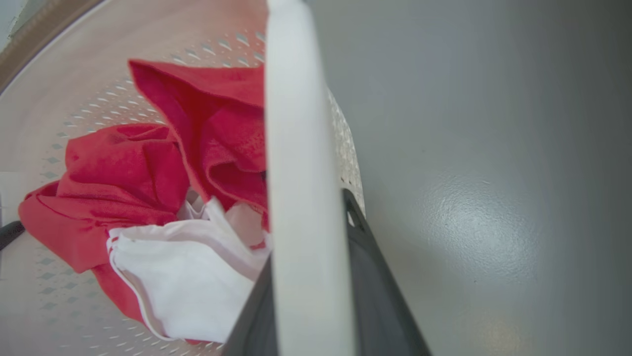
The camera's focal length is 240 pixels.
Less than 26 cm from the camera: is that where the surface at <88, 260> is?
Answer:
Yes.
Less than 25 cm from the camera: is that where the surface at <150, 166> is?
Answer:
Yes.
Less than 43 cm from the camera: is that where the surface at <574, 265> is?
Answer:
Yes.
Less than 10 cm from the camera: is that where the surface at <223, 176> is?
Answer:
No.
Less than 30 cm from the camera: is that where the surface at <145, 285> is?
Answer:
Yes.
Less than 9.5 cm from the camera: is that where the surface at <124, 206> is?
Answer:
No.
